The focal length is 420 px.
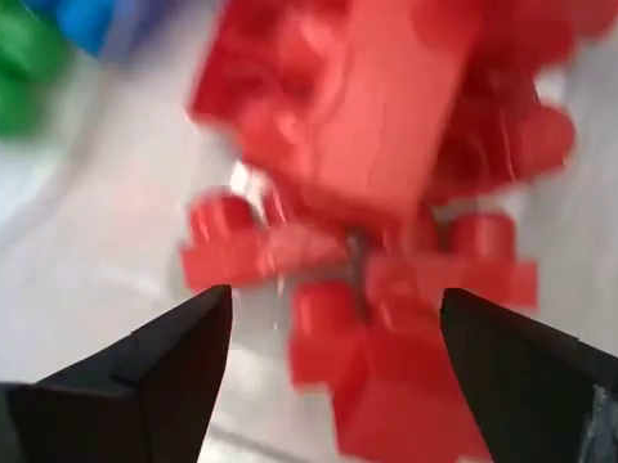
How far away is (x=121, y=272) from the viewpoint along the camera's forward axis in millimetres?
192

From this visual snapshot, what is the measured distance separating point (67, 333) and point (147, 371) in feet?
0.520

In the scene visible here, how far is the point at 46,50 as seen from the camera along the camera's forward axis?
175 mm

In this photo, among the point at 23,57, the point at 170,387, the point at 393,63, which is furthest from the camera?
the point at 23,57

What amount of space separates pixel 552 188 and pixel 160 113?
18.7cm

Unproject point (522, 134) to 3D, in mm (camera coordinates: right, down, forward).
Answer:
(75, -34, 151)

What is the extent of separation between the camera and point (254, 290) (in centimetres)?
19.3

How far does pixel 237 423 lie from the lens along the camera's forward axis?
0.622 feet

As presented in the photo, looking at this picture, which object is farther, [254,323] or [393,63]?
[254,323]

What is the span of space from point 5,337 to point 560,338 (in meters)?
0.223

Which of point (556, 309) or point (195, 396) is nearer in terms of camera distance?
point (195, 396)

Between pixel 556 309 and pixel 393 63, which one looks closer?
pixel 393 63

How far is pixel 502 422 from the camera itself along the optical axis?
0.263ft

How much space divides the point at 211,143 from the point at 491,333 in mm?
152

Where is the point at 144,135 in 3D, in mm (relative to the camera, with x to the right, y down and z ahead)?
(-79, -46, 195)

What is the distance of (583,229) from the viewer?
0.645 ft

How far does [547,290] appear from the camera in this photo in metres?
0.195

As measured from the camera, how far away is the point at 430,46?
115mm

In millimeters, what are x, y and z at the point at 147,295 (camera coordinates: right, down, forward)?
(-76, 30, 192)

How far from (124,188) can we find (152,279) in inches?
1.80

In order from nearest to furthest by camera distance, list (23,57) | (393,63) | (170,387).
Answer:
(170,387) < (393,63) < (23,57)

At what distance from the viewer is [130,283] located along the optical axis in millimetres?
192

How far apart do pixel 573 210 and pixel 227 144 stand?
0.535 ft
